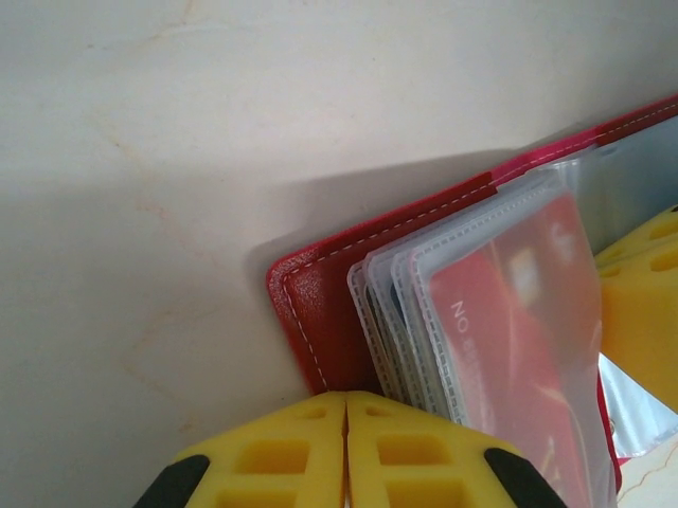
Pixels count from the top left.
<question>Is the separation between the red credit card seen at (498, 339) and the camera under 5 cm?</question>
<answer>Nope</answer>
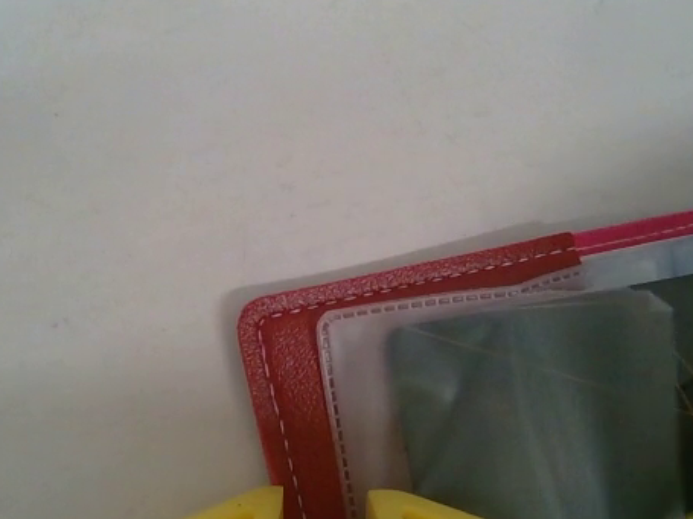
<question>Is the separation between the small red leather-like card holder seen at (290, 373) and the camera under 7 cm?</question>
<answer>Nope</answer>
